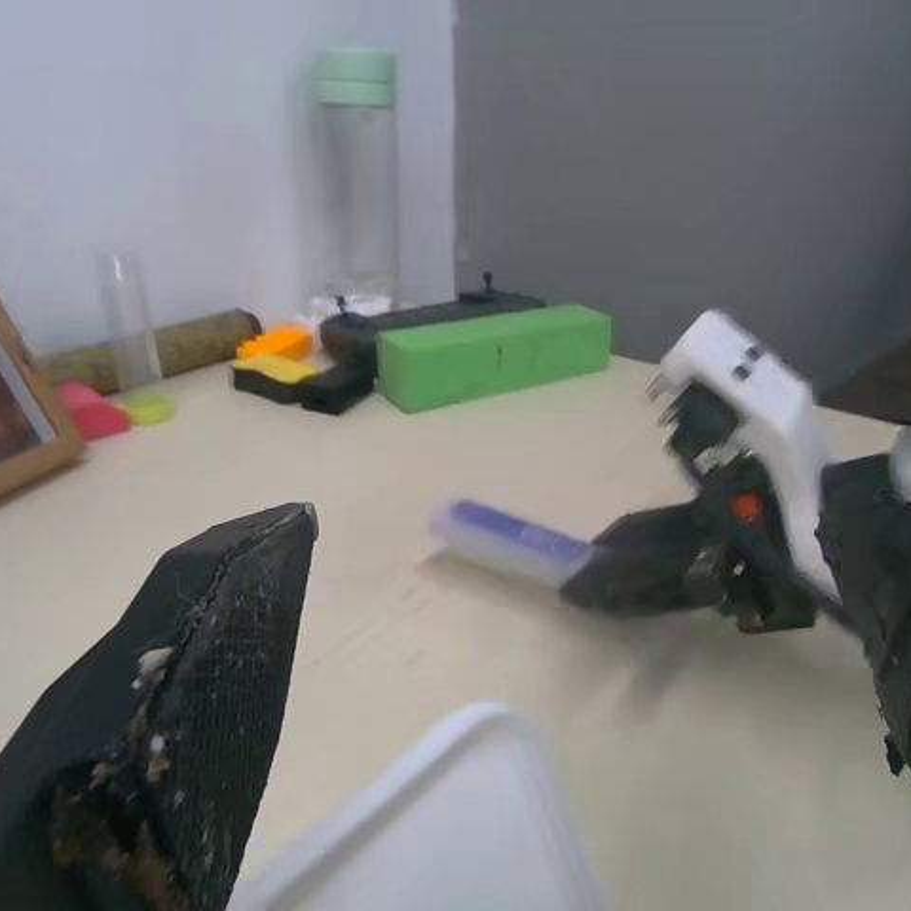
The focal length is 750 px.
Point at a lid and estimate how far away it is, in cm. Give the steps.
Pixel: (353, 76)
Endpoints: (316, 77), (395, 77)
Span in pixels = 395 − 316 = 79 px
Real span ≈ 7.2 cm
Distance = focal length × real span / span in pixels = 750 × 7.2 / 79 = 68.4 cm
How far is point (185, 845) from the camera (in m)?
0.063
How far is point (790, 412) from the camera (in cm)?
24.1
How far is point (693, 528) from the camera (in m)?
0.292
